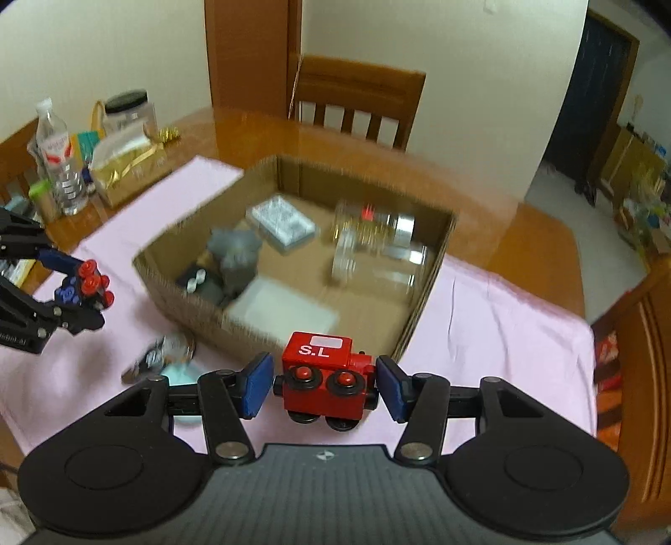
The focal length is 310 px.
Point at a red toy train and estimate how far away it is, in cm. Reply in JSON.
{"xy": [325, 377], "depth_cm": 12.3}
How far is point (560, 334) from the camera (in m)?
0.315
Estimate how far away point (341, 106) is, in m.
0.791
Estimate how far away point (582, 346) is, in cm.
30.2
